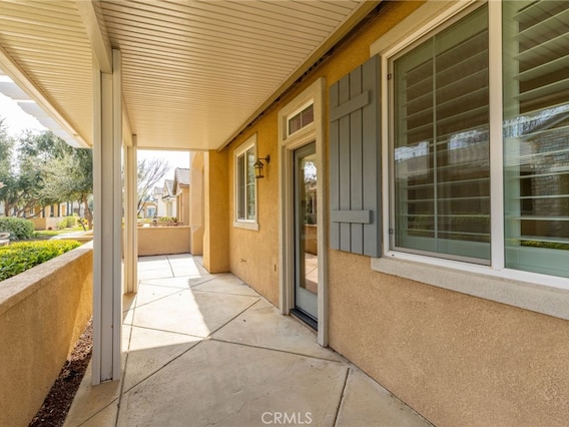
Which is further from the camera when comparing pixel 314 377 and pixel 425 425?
pixel 314 377

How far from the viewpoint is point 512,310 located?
1.58 meters

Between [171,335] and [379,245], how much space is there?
2624 mm

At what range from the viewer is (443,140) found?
6.74ft

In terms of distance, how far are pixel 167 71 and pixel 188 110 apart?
3.90 feet

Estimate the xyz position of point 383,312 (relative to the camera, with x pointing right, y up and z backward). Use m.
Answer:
(0.79, -0.79, -2.41)

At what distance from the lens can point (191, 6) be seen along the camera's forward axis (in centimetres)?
209

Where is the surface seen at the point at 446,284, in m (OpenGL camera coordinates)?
(1.01, -0.44, -1.89)

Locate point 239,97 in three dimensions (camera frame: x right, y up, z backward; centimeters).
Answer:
(-58, 149, -384)

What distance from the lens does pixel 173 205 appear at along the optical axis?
2397 cm

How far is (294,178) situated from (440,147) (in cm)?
227

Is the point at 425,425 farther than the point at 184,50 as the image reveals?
No

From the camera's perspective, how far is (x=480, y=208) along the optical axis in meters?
1.83

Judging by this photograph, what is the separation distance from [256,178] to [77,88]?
268cm

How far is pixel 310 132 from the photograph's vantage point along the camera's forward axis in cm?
351

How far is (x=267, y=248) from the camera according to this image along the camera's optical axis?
15.7 ft

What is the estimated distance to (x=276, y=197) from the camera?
4393 millimetres

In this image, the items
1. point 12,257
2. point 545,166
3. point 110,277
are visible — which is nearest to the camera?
point 545,166

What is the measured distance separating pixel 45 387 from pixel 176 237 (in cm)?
823

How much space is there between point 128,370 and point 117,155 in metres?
1.96

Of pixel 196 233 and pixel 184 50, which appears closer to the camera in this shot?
pixel 184 50

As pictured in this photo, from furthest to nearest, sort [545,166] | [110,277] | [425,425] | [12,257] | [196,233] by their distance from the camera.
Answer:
[196,233] → [12,257] → [110,277] → [425,425] → [545,166]

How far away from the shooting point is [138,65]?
2.91 metres
